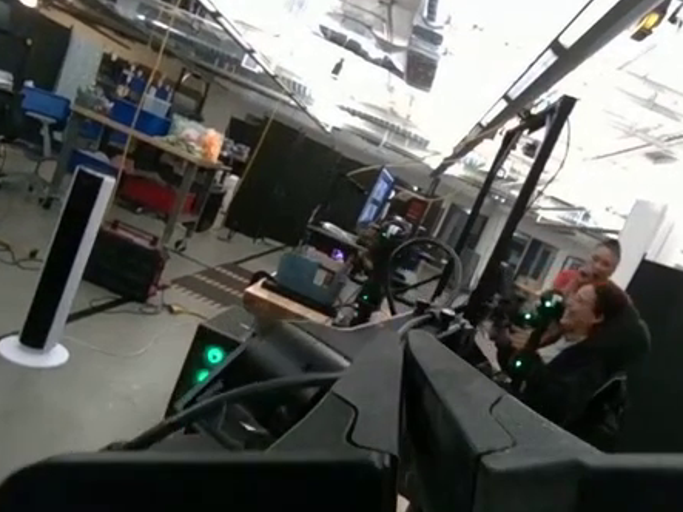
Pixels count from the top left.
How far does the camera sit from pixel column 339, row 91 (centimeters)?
500.7 cm
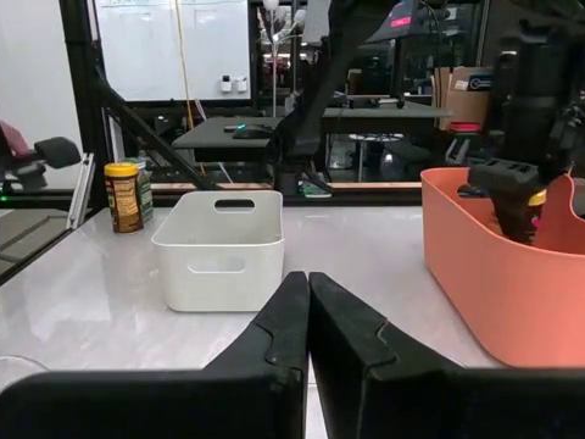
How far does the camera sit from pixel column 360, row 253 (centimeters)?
59.1 cm
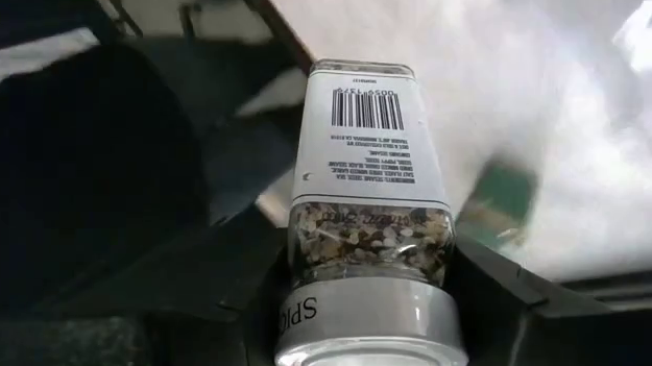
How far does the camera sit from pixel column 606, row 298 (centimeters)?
28.0 cm
